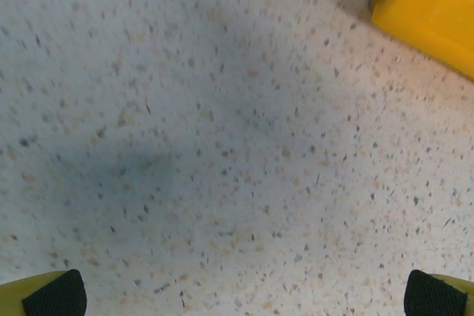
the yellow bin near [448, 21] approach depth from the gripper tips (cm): 8.4
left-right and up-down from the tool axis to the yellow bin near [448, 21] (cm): right 8.3 and up 6.4
